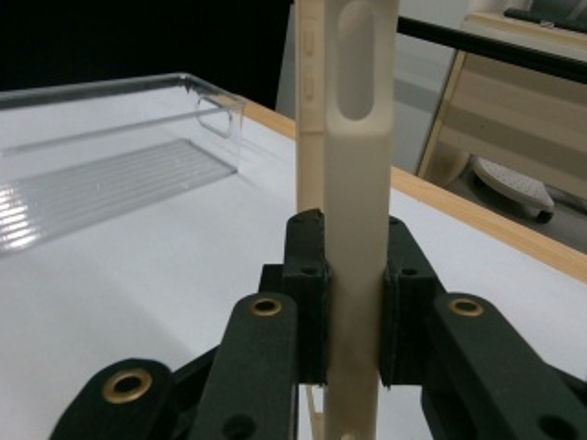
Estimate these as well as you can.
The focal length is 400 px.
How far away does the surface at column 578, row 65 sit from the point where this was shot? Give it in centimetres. ~85.5 centimetres.
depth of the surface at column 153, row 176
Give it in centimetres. ~37.8 centimetres.
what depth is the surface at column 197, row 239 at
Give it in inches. ~12.4 inches.
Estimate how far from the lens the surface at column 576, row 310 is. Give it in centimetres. ~30.1 centimetres.
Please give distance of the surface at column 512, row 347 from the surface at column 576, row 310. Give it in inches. ~12.3 inches.
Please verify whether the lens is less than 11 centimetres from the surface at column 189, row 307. No.
